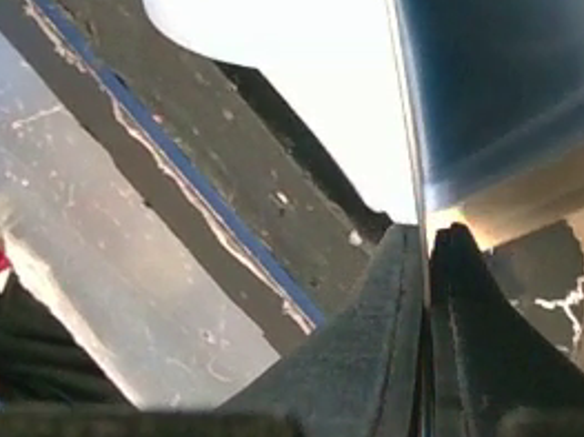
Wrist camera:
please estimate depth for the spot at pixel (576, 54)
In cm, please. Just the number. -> 12.0
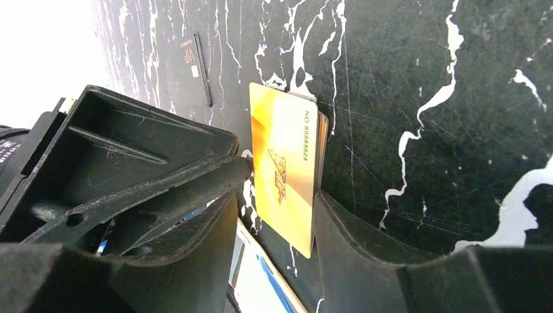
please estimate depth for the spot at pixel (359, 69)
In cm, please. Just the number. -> 11.1
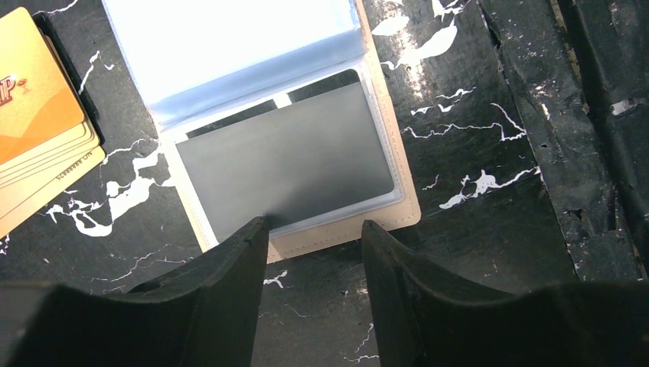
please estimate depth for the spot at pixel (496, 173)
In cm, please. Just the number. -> 14.4
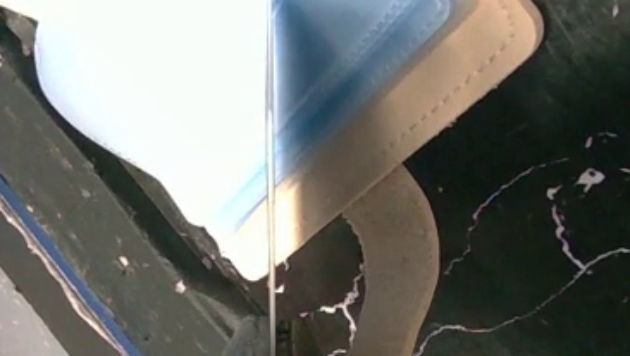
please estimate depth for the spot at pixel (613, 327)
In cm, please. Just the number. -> 13.0
